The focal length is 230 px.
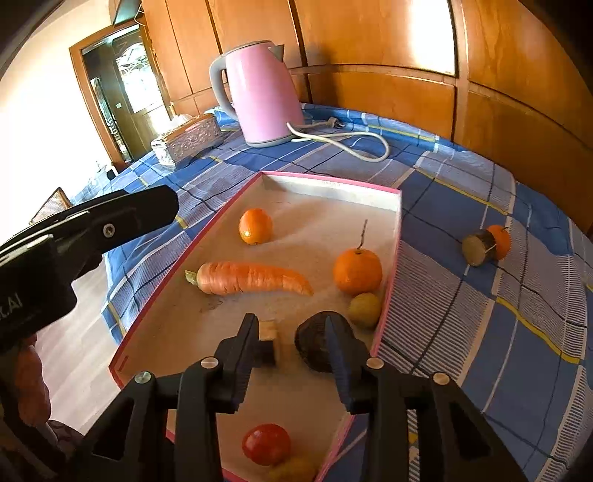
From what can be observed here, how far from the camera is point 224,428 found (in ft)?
0.425

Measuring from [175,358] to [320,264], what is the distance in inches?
6.39

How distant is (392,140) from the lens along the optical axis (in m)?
0.380

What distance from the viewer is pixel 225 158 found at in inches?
17.88

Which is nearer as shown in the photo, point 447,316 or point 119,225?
point 119,225

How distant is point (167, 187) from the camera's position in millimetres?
87

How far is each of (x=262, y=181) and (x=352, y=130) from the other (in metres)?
0.304

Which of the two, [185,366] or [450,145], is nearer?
[185,366]

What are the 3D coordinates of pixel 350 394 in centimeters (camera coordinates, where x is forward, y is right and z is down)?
(6.7, 2.0, 4.7)

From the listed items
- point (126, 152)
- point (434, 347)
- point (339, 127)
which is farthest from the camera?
point (126, 152)

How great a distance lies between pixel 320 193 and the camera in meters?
0.283

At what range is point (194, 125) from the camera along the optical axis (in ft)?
1.552

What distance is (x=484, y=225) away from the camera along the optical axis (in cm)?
21.8

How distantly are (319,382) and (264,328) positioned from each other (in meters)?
0.057

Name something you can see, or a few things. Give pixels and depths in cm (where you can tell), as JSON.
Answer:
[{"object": "orange", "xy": [502, 241]}, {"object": "tomato", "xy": [266, 443], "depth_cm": 10.3}, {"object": "carrot", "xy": [252, 278], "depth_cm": 18.9}, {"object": "pink-rimmed tray", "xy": [326, 184], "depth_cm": 27.0}, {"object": "dark fruit", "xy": [319, 345], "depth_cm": 14.4}]

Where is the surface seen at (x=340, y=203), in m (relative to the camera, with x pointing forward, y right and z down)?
(0.270, 0.060, -0.068)

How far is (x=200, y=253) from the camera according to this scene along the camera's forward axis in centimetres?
23.0

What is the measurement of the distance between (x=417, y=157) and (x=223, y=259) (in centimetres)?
35.1
